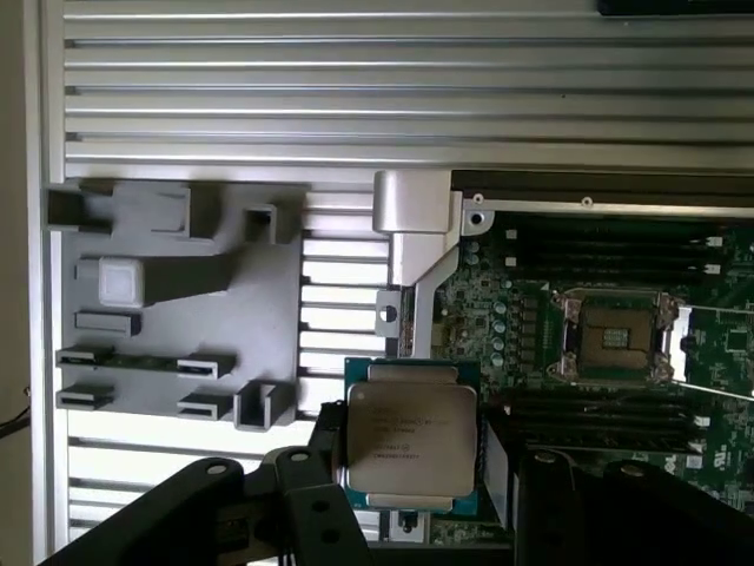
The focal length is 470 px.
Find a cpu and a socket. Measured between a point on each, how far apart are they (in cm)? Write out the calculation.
Cpu: pixel (411, 430), depth ≈ 13.6 cm
Socket: pixel (615, 336), depth ≈ 35.8 cm
Gap in the image plane ≈ 17.6 cm
Depth gap = 35.8 - 13.6 = 22.2 cm
Total distance = √(gap in the image plane² + depth gap²) = √(17.6² + 22.2²) = 28.3 cm
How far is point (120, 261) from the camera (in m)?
0.259
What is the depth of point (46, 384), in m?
0.423
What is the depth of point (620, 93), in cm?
37.2
